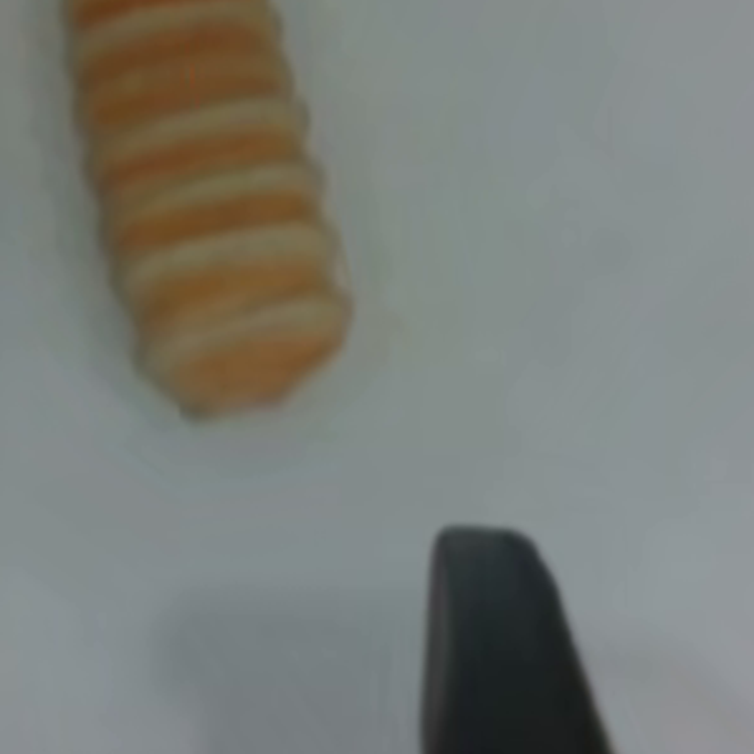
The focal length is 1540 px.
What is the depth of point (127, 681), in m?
0.41
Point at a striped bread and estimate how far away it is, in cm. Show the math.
Position in the image: (221, 244)
Edges: (92, 179), (303, 126)
Apparent size = √((303 - 92)² + (179 - 126)²) = 218 px
Actual size ≈ 6.0 cm
Depth = focal length · actual size / apparent size = 1540 · 6.0 / 218 = 42.4 cm
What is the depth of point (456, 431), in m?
0.44
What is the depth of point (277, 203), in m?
0.41
